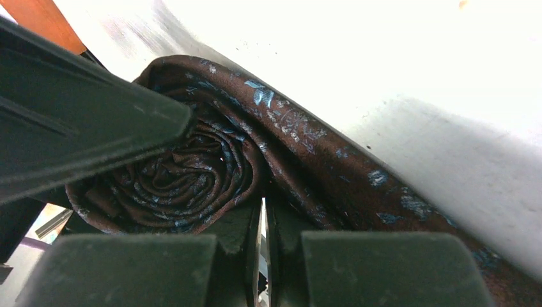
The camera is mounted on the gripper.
Please compute the straight-line distance between point (37, 37) and point (176, 202). I need it in m. No need to be exact.
0.08 m.
How far does the camera sit from point (284, 238)? I need it in m. No need to be exact.
0.07 m.
depth from camera for point (22, 54)
I need it in m. No need to be exact.
0.09 m.
Which of these is closer to the viewer: point (441, 187) or point (176, 202)?
Point (441, 187).
How far into the scene is point (37, 37), counting from the camera? I need it in m. No need to be exact.
0.09 m.
